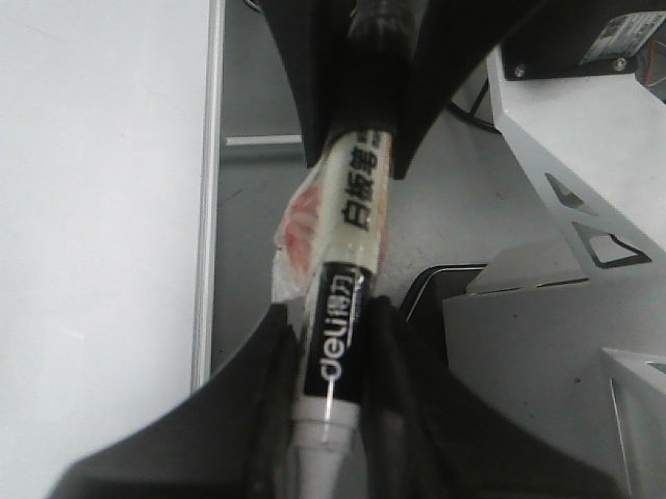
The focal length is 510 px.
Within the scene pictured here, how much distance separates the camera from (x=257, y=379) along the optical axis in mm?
85

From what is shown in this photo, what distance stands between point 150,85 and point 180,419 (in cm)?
38.3

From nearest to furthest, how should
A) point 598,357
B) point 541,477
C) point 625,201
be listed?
1. point 541,477
2. point 625,201
3. point 598,357

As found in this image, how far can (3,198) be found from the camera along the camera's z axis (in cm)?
29.9

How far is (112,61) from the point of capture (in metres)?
0.381

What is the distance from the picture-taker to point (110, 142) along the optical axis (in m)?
0.367

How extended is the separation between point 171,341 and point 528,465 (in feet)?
1.149

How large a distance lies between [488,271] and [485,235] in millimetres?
224

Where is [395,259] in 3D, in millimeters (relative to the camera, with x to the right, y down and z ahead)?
(138, 73, 1132)

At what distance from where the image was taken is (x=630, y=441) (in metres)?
0.472

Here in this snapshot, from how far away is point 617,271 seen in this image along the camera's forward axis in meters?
0.489

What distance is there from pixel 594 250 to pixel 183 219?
0.395 m

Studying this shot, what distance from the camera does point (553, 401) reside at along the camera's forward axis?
1.910 feet

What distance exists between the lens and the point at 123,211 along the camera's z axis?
0.365 metres

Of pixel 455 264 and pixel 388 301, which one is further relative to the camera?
pixel 455 264

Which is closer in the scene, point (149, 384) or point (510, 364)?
point (149, 384)

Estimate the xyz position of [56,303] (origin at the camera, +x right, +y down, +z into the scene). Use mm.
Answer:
(-169, 47, 314)

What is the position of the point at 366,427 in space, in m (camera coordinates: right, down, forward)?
(0.007, 0.043, 0.110)

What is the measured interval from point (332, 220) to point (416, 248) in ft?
3.381

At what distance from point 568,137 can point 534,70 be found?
0.062m

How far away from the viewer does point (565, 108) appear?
402 millimetres

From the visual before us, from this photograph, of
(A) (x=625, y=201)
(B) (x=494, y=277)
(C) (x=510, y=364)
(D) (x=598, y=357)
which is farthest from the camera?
(B) (x=494, y=277)

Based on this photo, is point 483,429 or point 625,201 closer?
point 483,429
